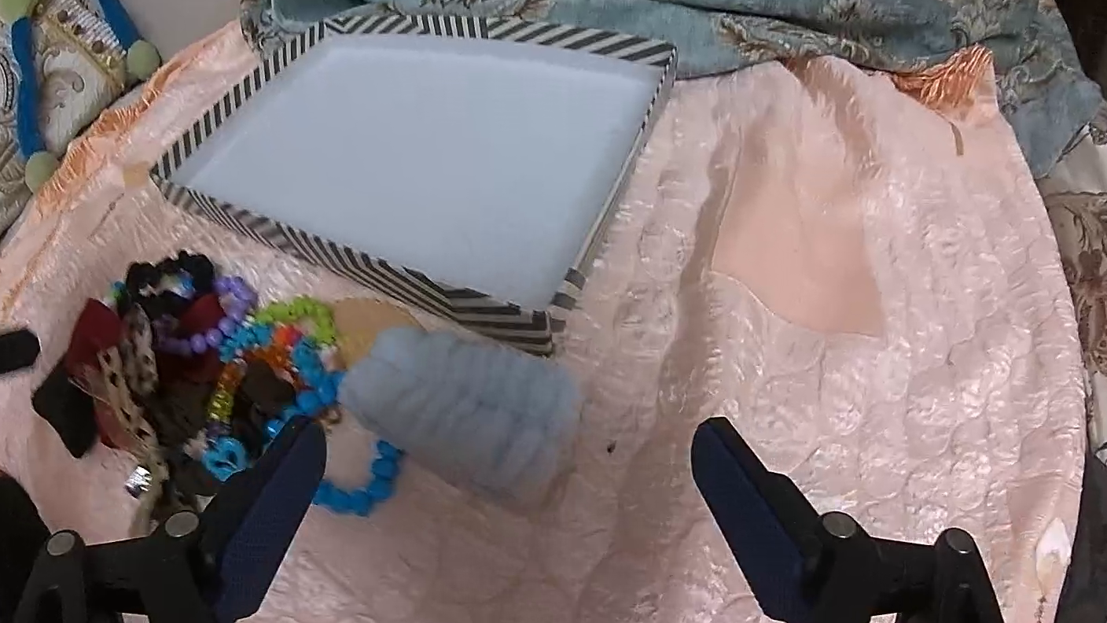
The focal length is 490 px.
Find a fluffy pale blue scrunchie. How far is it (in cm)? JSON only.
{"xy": [484, 414], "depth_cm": 15.6}
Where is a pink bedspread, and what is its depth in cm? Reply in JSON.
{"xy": [829, 262], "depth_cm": 21.0}
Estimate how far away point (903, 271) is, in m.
0.197
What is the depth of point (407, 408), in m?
0.160
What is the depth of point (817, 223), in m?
0.223
